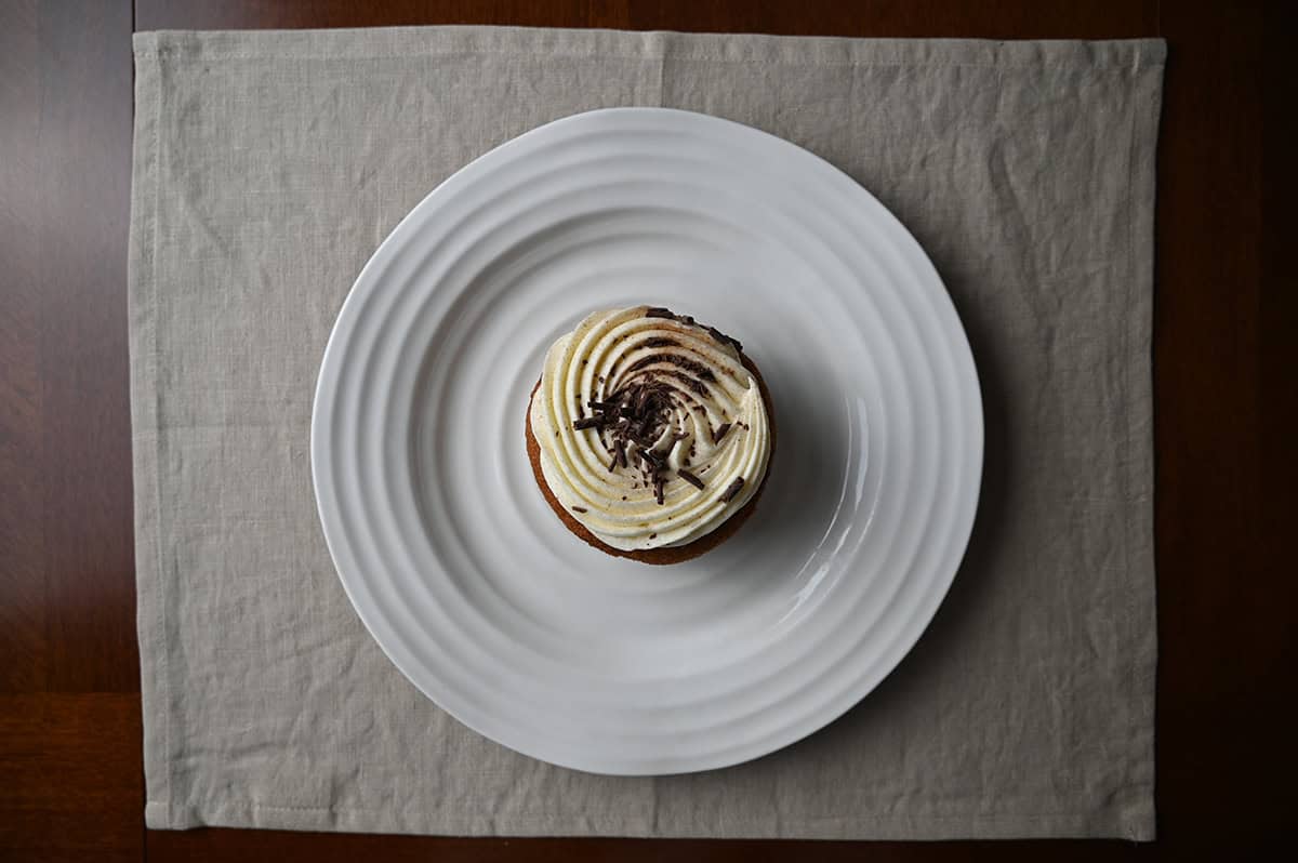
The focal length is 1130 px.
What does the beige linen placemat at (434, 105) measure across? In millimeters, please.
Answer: Approx. 436 mm
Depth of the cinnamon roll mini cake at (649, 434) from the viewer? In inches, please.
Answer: Approx. 17.1 in
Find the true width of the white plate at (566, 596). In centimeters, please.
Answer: Approx. 27.7 cm
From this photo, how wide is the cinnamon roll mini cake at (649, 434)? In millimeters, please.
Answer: Approx. 101 mm
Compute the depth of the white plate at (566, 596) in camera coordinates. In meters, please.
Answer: Approx. 0.482 m
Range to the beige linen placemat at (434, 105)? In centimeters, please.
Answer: Approx. 48.4 cm
